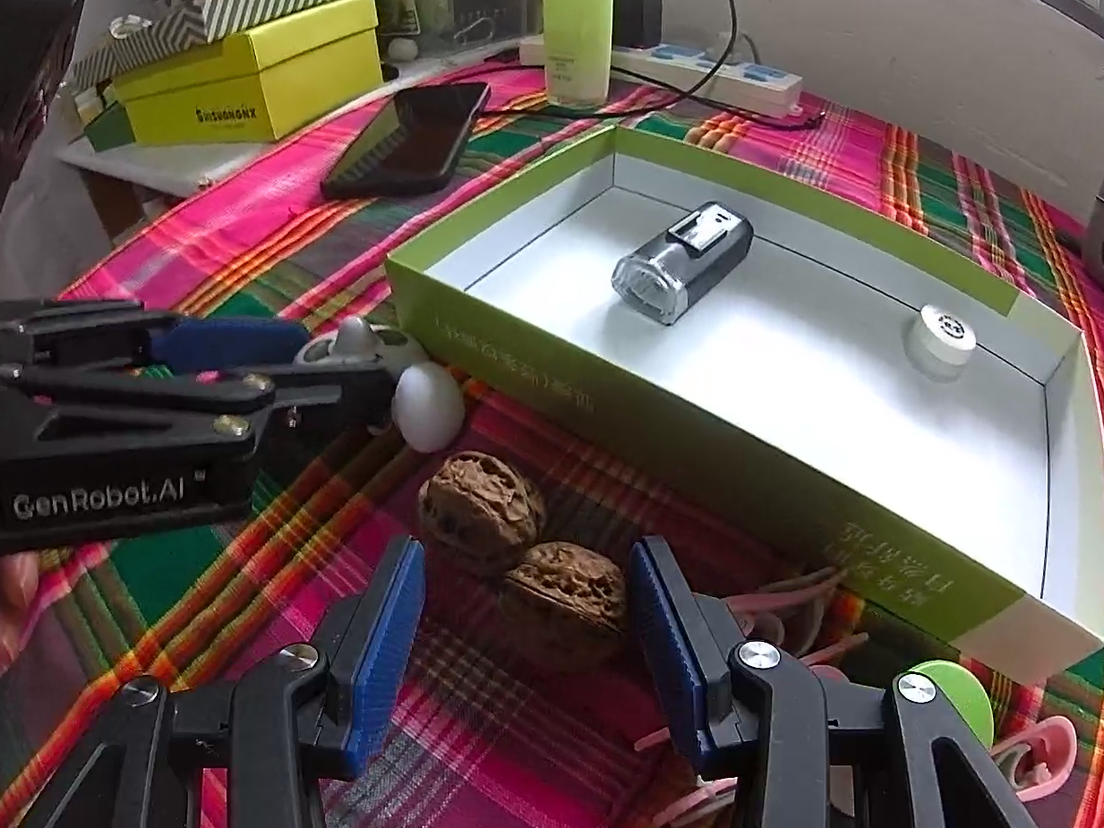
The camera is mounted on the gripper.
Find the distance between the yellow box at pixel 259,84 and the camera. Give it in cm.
32.8 centimetres.
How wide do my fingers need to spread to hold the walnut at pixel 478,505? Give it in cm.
2.8 centimetres.
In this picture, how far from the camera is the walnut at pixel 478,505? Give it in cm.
12.2 centimetres.
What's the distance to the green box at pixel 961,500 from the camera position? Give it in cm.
13.5 centimetres.
